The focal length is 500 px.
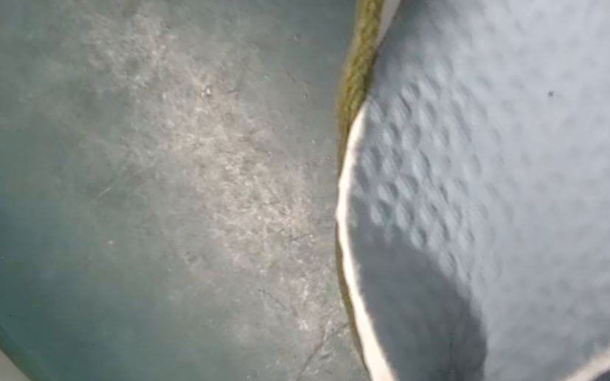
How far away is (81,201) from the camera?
0.209 m

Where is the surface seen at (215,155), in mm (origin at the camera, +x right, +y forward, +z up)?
(-29, 192, 11)

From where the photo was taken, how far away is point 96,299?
21.6 centimetres

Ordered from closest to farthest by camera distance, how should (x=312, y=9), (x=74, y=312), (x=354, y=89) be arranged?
(x=354, y=89) < (x=312, y=9) < (x=74, y=312)

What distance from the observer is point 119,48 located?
193 mm

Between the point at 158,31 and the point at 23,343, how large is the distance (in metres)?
0.130

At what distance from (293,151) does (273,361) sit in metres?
0.080

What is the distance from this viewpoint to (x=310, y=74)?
7.01 inches

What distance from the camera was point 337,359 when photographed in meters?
0.197

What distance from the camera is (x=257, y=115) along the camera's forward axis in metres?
0.186

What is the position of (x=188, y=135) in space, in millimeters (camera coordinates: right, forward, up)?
(-39, 194, 18)

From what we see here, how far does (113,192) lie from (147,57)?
0.160 ft

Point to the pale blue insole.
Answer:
[547, 86]

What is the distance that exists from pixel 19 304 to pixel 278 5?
15.0 centimetres

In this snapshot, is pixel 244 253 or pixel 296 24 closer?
pixel 296 24

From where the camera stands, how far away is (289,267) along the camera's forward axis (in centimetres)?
19.4

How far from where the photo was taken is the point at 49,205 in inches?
8.37

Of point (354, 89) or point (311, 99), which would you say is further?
point (311, 99)
